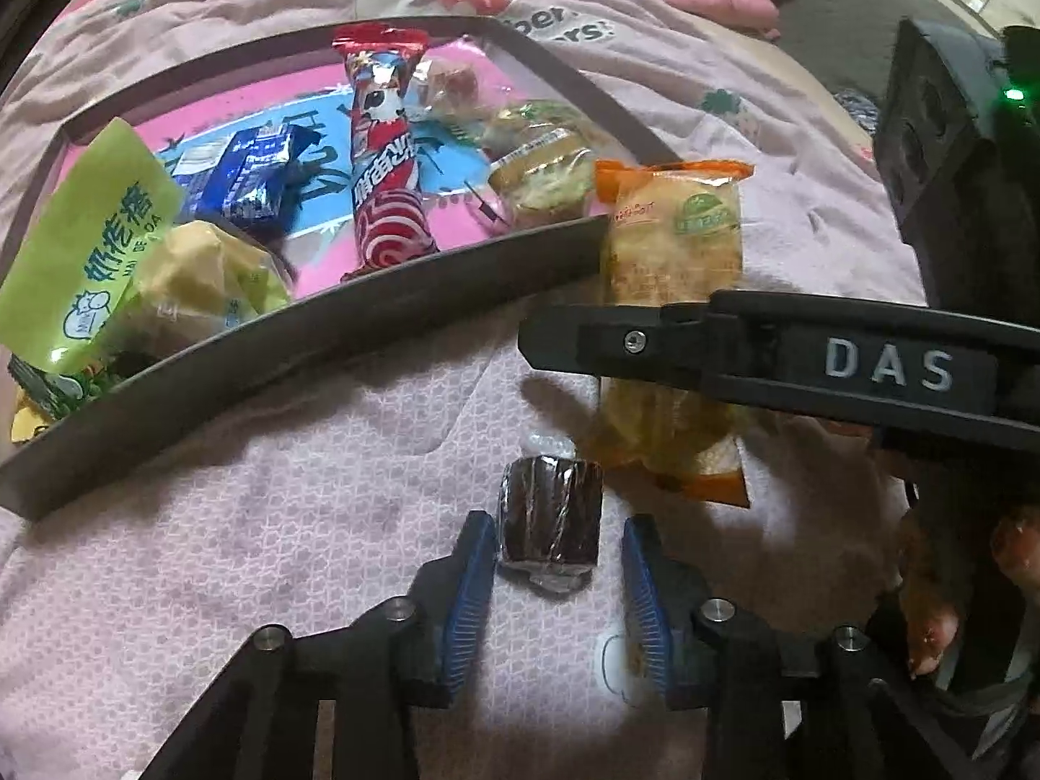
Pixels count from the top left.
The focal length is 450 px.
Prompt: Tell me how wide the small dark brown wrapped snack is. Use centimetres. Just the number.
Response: 2.6

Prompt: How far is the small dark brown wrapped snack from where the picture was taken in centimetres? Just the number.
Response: 10.9

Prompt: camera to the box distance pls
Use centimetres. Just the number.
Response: 10.2

